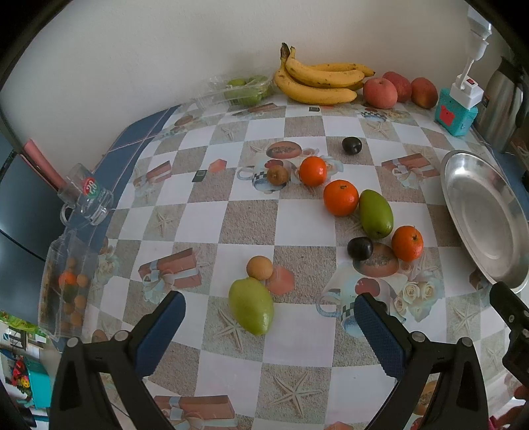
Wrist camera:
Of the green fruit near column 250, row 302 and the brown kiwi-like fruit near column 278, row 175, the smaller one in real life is the brown kiwi-like fruit.
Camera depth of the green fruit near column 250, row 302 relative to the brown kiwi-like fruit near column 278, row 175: closer.
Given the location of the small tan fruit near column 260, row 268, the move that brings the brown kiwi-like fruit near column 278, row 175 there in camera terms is 0.020 meters left, 0.104 meters down and 0.049 meters back.
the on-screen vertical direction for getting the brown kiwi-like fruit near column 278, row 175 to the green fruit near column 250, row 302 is down
